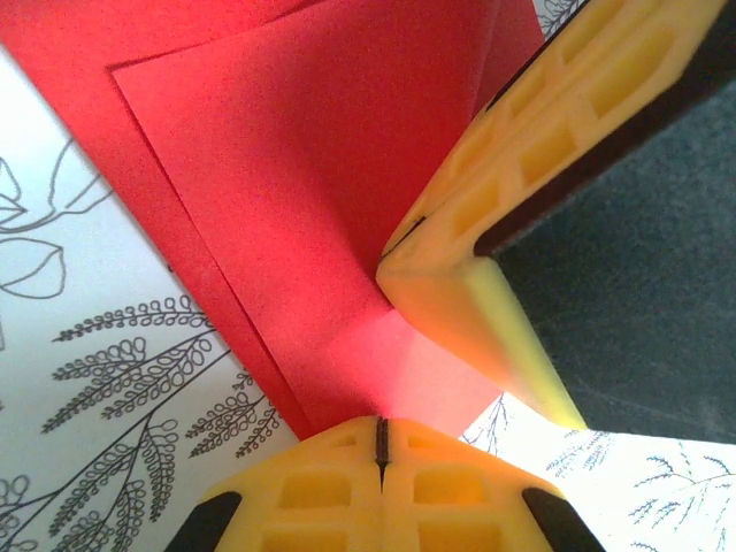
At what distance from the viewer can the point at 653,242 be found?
0.142ft

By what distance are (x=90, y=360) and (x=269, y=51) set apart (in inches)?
2.27

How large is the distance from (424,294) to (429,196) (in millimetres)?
25

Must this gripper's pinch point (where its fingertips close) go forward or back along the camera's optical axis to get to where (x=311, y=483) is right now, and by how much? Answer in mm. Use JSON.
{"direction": "back", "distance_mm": 24}

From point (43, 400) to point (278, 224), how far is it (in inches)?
1.76

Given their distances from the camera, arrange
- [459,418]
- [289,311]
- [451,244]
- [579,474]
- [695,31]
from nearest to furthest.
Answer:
[695,31] → [451,244] → [289,311] → [459,418] → [579,474]

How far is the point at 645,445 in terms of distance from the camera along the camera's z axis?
0.15m

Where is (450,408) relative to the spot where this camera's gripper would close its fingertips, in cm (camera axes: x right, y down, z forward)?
(1.6, -0.4, 1.0)

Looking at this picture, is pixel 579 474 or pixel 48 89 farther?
pixel 579 474

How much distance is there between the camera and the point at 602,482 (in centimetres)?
13.9

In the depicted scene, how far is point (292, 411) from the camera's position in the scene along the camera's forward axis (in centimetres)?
8.5

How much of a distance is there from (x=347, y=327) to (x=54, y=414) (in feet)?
0.16

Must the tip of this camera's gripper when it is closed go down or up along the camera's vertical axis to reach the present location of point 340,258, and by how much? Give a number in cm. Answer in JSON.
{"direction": "up", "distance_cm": 3.8}

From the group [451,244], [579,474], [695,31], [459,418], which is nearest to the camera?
[695,31]

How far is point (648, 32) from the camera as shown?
0.164 feet

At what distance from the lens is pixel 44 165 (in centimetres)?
6.3

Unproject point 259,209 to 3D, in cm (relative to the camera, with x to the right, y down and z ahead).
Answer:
(-2.0, -1.2, 7.8)

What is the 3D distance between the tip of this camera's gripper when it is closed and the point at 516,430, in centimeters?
4.3

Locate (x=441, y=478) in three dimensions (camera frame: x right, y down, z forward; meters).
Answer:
(0.011, 0.031, 0.069)

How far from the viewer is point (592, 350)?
0.180 ft

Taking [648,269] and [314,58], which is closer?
[648,269]

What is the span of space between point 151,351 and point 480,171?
60mm

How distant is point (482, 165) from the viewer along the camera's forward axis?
0.231 ft

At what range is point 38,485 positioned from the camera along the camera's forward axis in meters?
0.07

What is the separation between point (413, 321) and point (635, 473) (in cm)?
11.4

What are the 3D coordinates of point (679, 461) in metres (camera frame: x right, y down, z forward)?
(0.112, 0.067, 0.161)

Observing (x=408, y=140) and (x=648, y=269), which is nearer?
(x=648, y=269)
